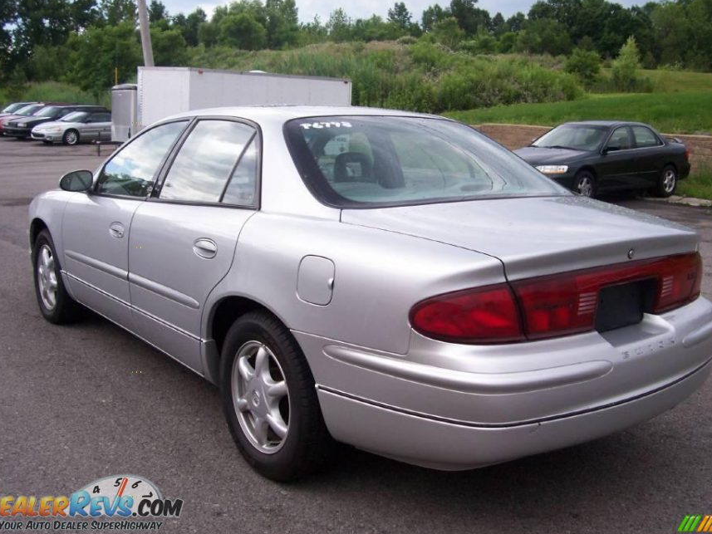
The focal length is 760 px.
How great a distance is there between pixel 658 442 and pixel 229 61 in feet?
168

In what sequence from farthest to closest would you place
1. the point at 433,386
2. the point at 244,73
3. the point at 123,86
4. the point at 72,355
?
the point at 123,86
the point at 244,73
the point at 72,355
the point at 433,386

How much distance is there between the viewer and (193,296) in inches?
143

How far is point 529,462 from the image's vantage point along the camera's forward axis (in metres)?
3.48

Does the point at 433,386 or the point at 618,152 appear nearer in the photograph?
the point at 433,386

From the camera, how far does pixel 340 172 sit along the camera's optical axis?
3.50 m

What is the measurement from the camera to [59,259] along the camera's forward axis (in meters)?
5.29

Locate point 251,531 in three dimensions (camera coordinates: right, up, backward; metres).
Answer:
(-0.40, -1.00, -2.90)

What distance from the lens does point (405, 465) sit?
11.3 feet

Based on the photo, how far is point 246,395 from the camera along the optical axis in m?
3.37

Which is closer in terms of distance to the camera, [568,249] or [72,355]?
[568,249]

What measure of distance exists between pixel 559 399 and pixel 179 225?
211cm

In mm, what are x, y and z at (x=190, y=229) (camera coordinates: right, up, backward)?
(-807, 183, -3718)

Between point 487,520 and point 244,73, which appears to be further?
point 244,73

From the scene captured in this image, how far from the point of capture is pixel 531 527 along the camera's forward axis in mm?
2925

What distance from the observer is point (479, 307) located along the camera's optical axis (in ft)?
8.47

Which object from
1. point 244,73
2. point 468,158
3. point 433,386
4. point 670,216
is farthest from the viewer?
point 244,73

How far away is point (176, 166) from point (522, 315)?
234cm

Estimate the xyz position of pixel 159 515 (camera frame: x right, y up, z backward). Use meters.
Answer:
(-0.78, -0.98, -3.04)

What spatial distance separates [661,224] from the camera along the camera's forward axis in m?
3.28

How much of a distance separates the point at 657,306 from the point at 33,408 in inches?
124

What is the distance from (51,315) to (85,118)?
2856cm

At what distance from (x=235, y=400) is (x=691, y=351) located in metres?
1.96
